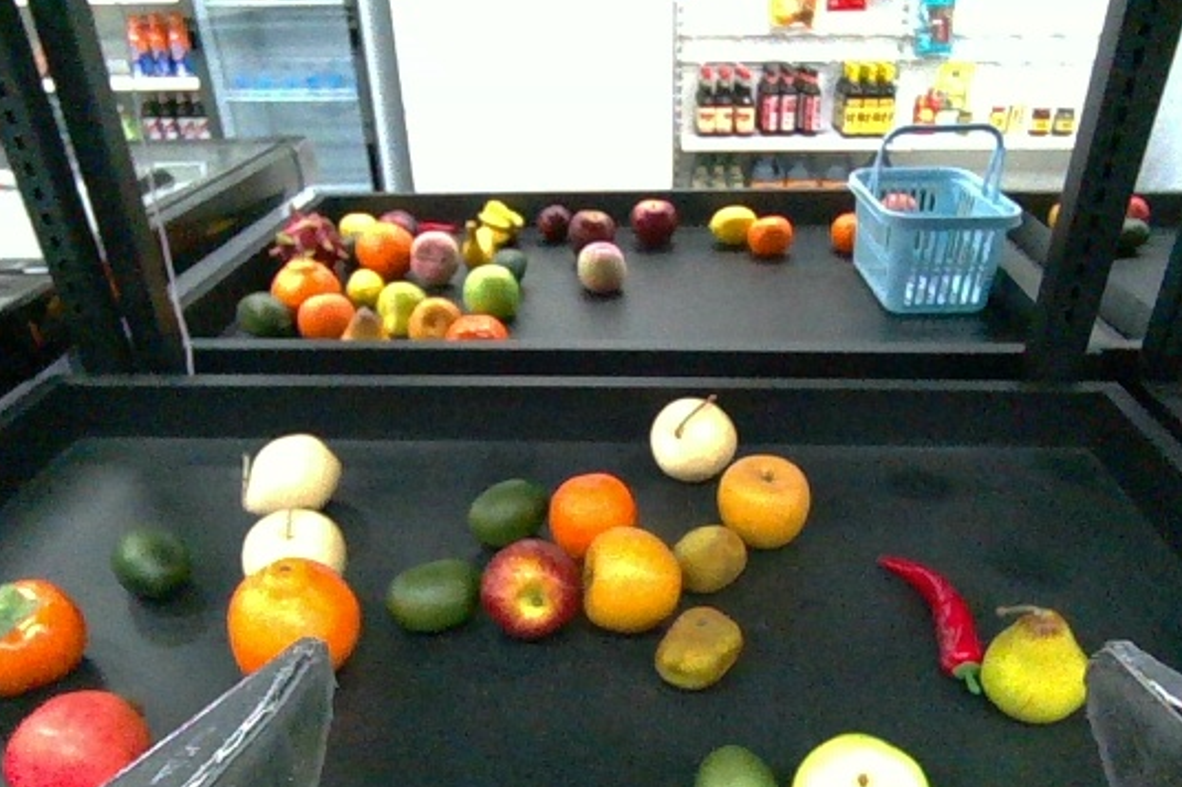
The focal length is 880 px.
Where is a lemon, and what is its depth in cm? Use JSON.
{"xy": [731, 223], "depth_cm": 193.9}
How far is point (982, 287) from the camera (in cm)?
154.4
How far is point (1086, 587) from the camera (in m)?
0.797
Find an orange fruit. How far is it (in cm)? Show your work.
Location: (294, 598)
Edges: (227, 618), (359, 609)
Size in the image = √((359 − 227)² + (618 − 609)²) = 132 px
Physical size ≈ 9.5 cm
Distance from the camera = focal length × physical size ÷ size in the image = 880 × 9.5 ÷ 132 = 63.3 cm
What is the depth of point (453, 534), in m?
0.871
